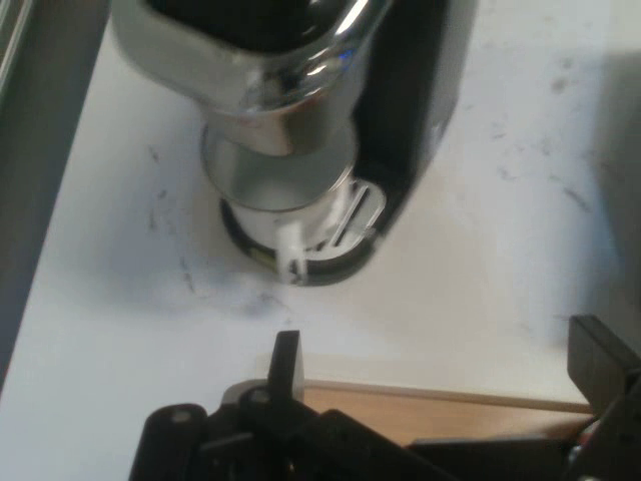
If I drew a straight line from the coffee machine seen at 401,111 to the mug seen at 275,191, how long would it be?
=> About 85mm.
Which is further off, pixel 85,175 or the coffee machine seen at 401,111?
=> Looks like pixel 85,175.
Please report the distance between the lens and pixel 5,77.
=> I'd say 507mm.
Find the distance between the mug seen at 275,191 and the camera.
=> 320mm, roughly.
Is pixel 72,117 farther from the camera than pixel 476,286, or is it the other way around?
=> It's pixel 72,117.
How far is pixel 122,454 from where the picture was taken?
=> About 379mm.
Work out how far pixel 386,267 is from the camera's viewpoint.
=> Around 411mm.
